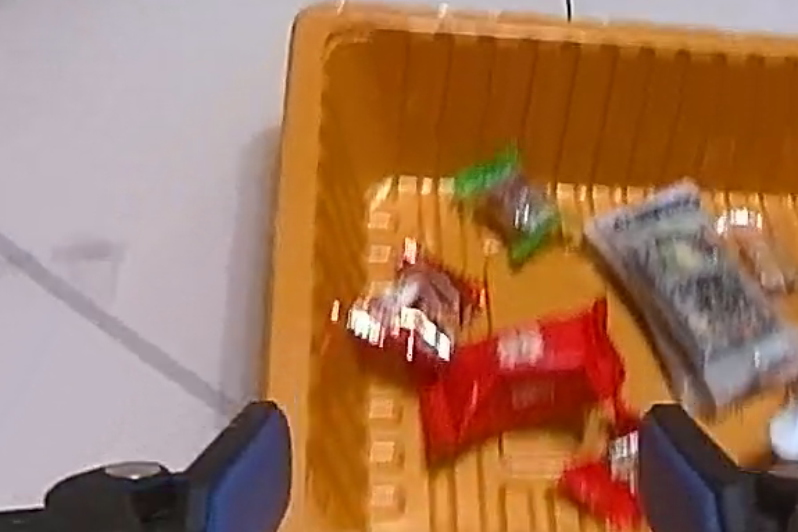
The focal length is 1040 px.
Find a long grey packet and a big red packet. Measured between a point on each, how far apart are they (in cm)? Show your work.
Long grey packet: pixel (694, 295), depth ~ 35.7 cm
Big red packet: pixel (521, 378), depth ~ 31.8 cm
Difference in the image plane ~ 6.7 cm
Depth difference = 35.7 - 31.8 = 3.9 cm
Total distance = sqrt(difference in the image plane**2 + depth difference**2) = sqrt(6.7**2 + 3.9**2) = 7.8 cm
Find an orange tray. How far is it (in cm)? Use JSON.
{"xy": [632, 52], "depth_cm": 38.6}
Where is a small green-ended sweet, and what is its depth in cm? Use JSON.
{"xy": [514, 204], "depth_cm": 38.7}
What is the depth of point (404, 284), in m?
0.343
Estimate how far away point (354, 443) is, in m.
0.319
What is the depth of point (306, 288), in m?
0.288
